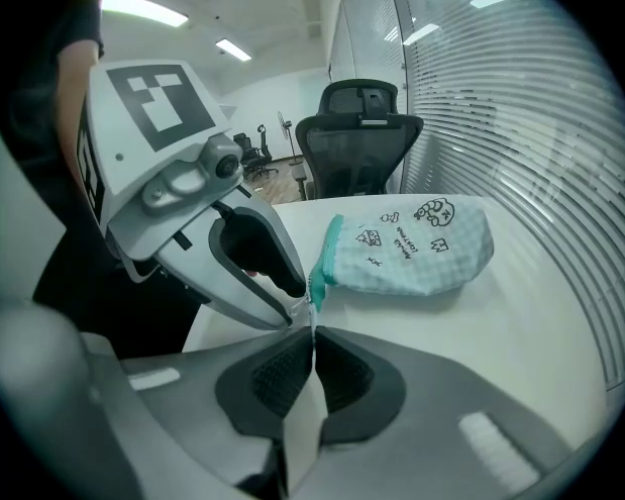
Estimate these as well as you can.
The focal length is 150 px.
**Question:** Which object, the pouch @ column 416, row 245 or the surface at column 370, row 145, has more distance to the camera? Use a full sentence.
**Answer:** Of the pouch @ column 416, row 245 and the surface at column 370, row 145, the one sitting further away is the surface at column 370, row 145.

**Question:** Which object, the surface at column 445, row 264 or the surface at column 229, row 321, has more distance to the camera? Use a full sentence.
**Answer:** Of the surface at column 445, row 264 and the surface at column 229, row 321, the one sitting further away is the surface at column 229, row 321.

**Question:** Which object, the surface at column 401, row 311 or the surface at column 343, row 139, has more distance to the camera? Use a full sentence.
**Answer:** Of the surface at column 401, row 311 and the surface at column 343, row 139, the one sitting further away is the surface at column 343, row 139.

**Question:** How far from the camera would you say the surface at column 304, row 351 is in cm? Use a full sentence.
**Answer:** The depth of the surface at column 304, row 351 is 8.8cm.

**Question:** What distance is the surface at column 244, row 292 from the camera at in cm? Use a full sentence.
**Answer:** The picture puts the surface at column 244, row 292 at a depth of 9.0cm.

**Question:** what is distance between the surface at column 244, row 292 and the pouch @ column 416, row 245
Report lengths in cm. Use a full sentence.
**Answer:** distance from the surface at column 244, row 292 to the pouch @ column 416, row 245 is roughly 16.4cm

**Question:** How far does the surface at column 370, row 145 sit from the surface at column 304, row 351 in cm? Use a full sentence.
**Answer:** Taking depth into account, the surface at column 304, row 351 and the surface at column 370, row 145 are 70.7cm apart.

